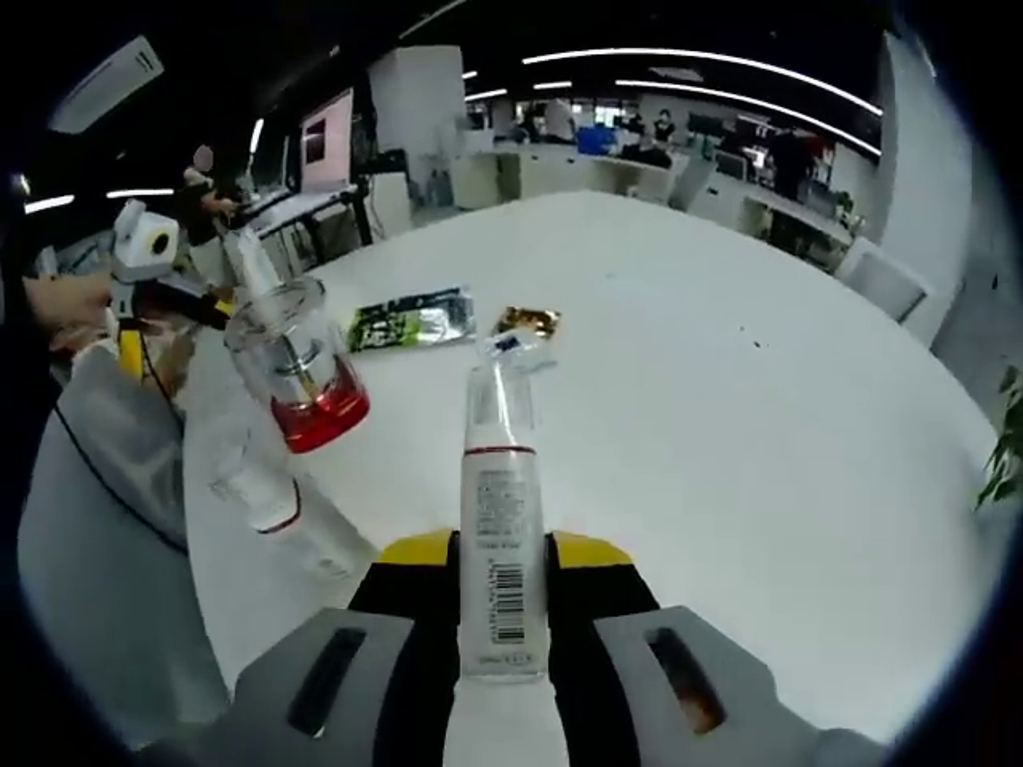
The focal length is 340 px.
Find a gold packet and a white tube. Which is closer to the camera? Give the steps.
Gold packet: at (541, 320), depth ≈ 37.1 cm
White tube: at (502, 631), depth ≈ 8.2 cm
Depths: 8.2 < 37.1
Closer to the camera: white tube
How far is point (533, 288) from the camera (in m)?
0.434
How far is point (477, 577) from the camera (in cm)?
9.1
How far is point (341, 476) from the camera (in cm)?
23.7
